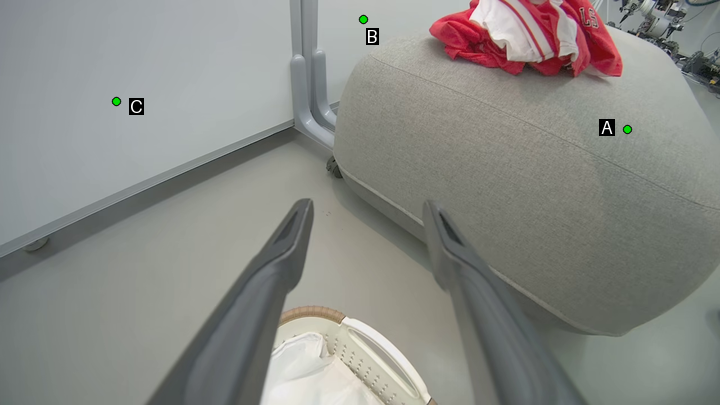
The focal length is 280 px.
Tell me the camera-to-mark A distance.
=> 30.9 cm
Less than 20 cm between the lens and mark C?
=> No
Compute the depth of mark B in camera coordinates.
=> 73.7 cm
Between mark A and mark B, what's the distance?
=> 68.1 cm
